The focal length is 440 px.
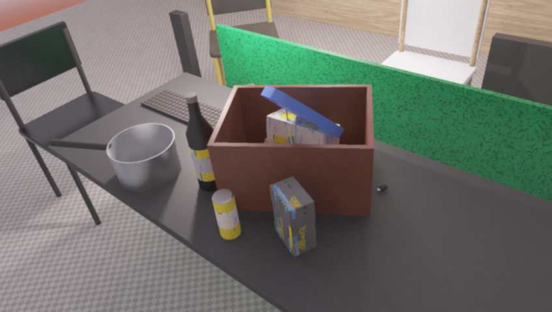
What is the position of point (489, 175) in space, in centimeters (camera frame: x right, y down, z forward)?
(71.2, 6.4, 145.9)

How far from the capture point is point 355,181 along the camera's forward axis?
1.074 meters

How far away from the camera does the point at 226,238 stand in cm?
111.3

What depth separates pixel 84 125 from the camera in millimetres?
2097

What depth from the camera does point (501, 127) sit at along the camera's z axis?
4.408ft

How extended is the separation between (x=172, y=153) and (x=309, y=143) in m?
0.417

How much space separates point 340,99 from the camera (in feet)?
4.153

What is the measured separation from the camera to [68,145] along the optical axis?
4.262 ft

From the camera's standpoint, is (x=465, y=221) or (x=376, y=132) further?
(x=376, y=132)

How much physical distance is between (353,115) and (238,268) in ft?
1.841

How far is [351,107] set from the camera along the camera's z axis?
1277mm

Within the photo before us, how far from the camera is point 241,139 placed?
53.04 inches

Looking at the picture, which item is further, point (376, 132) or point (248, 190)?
point (376, 132)

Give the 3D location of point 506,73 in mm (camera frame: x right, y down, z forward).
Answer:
(1261, -450, 2397)

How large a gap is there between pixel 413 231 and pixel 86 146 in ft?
3.131

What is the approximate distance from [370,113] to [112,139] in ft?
2.511

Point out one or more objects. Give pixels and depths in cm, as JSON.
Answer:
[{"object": "pot", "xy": [137, 150], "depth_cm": 141.8}, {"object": "can", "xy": [226, 214], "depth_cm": 105.8}, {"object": "box", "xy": [293, 216], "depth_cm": 97.5}, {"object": "bottle", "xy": [199, 143], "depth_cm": 116.5}]
